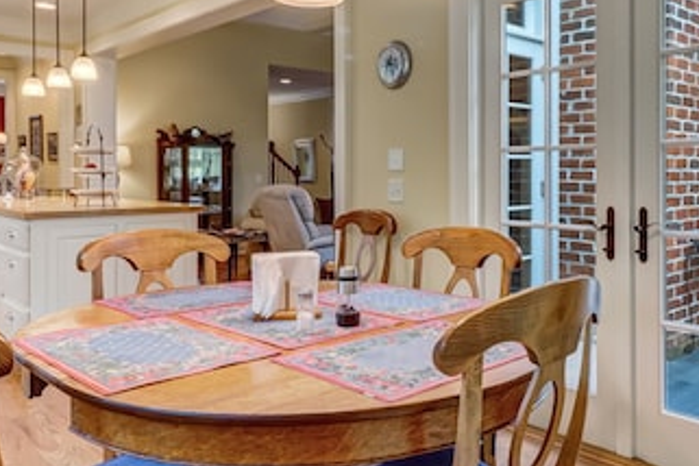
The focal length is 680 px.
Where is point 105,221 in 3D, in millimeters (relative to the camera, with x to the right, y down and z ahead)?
(-1432, -91, 4272)

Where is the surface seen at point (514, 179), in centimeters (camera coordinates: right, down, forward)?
(76, -25, 304)

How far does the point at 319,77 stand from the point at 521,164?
25.0 feet

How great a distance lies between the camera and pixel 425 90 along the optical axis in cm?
331

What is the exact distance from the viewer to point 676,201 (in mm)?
2452

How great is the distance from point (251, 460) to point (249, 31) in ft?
24.7

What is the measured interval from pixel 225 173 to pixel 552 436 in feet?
22.5

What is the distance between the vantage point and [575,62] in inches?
108

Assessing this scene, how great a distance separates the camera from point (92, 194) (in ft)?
17.4

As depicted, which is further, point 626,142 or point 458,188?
point 458,188

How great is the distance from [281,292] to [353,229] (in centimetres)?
194

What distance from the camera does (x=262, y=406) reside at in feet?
4.24

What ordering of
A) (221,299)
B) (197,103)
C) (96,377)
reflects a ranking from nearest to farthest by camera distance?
(96,377) < (221,299) < (197,103)

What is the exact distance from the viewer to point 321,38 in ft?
28.5

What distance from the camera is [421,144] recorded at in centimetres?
337

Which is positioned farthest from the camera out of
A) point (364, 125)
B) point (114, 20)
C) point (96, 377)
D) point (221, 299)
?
point (114, 20)

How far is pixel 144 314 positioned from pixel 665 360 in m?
1.87

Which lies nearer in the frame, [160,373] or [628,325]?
[160,373]

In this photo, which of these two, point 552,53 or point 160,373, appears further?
point 552,53

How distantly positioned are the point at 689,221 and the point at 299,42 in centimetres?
692

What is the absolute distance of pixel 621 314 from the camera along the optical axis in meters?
2.64

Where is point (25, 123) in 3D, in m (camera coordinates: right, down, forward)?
(-4.32, -1.52, 9.63)

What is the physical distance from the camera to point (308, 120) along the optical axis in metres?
12.7
